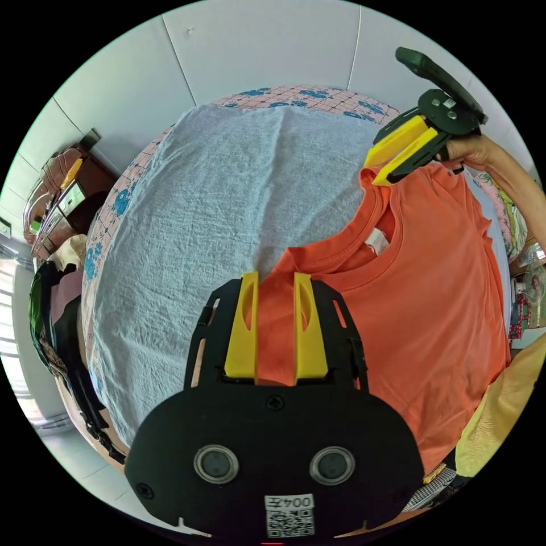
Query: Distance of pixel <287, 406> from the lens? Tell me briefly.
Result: From where the picture was taken, pixel <287, 406> is about 4.5 cm away.
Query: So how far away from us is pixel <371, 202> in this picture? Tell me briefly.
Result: Measured from the camera, pixel <371, 202> is 22.9 cm away.
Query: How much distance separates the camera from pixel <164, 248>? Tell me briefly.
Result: The range from the camera to pixel <164, 248> is 23.8 cm.
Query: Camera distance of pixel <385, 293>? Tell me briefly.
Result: Pixel <385, 293> has a depth from the camera of 21.1 cm.
